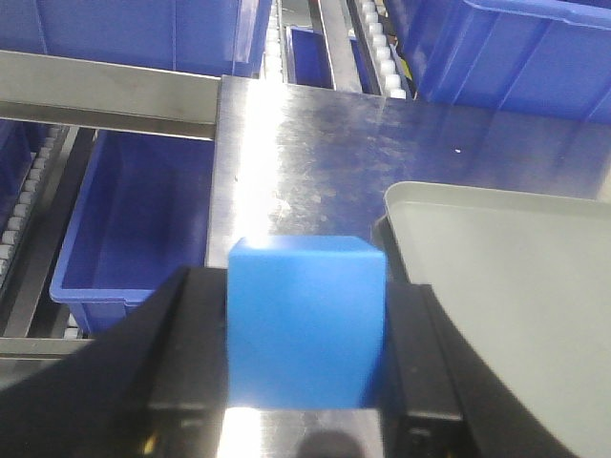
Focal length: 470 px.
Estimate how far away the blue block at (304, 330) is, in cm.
10.3
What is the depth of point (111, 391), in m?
0.068
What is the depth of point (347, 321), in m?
0.097
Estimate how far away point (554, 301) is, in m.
0.343
